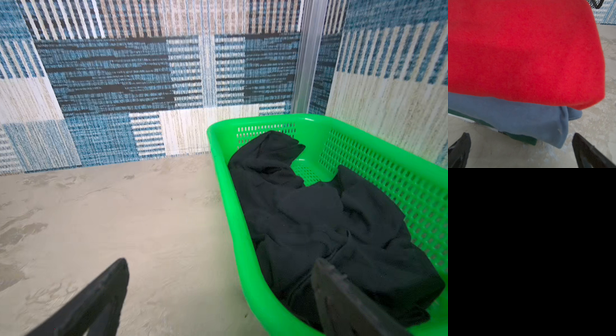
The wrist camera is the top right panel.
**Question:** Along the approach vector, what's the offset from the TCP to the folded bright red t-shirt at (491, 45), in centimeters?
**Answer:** roughly 3.2 centimeters

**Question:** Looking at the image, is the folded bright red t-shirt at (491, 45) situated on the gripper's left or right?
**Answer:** left

